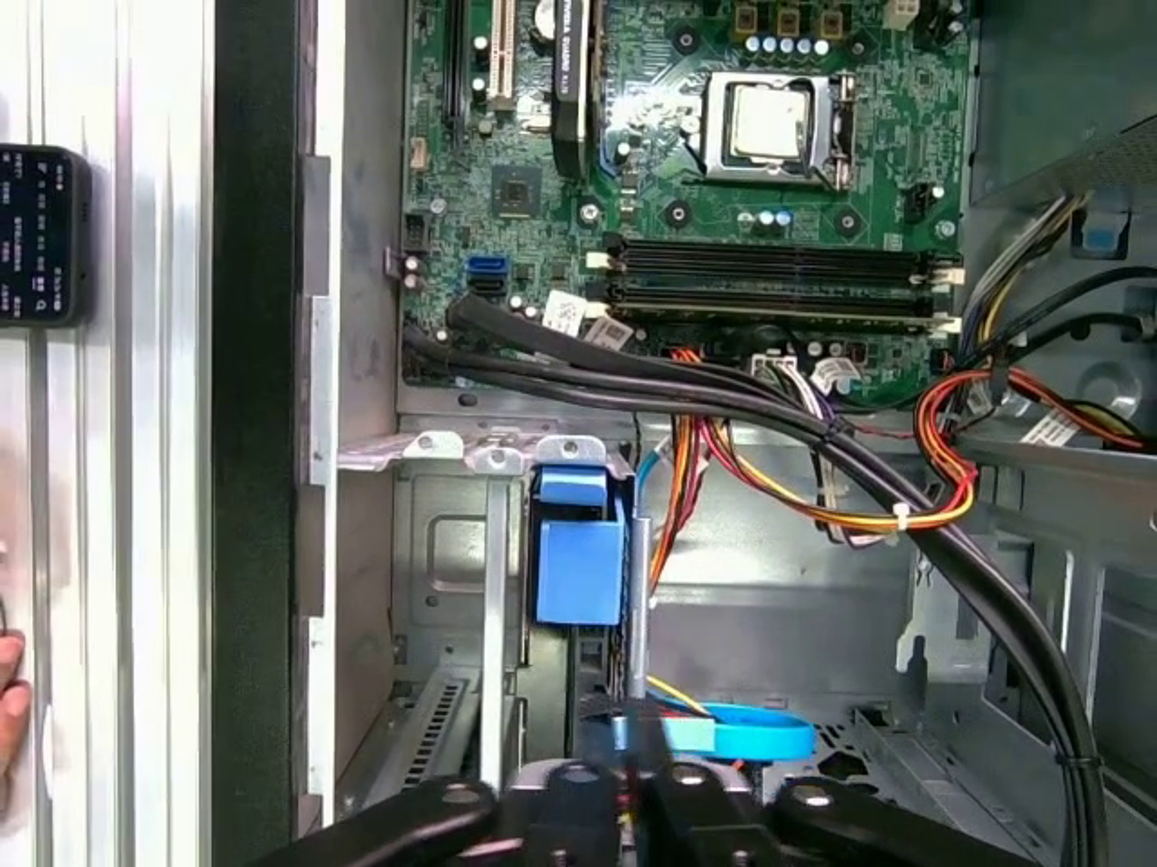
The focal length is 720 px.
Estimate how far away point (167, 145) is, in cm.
32.6
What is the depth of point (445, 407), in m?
0.33
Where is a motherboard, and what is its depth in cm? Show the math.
Position in the image: (720, 179)
Edges: (406, 183), (961, 203)
Size in pixels = √((961 − 406)² + (203 − 183)²) = 555 px
Actual size ≈ 24.4 cm
Distance = focal length × actual size / size in pixels = 720 × 24.4 / 555 = 31.7 cm
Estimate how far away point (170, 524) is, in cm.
33.7
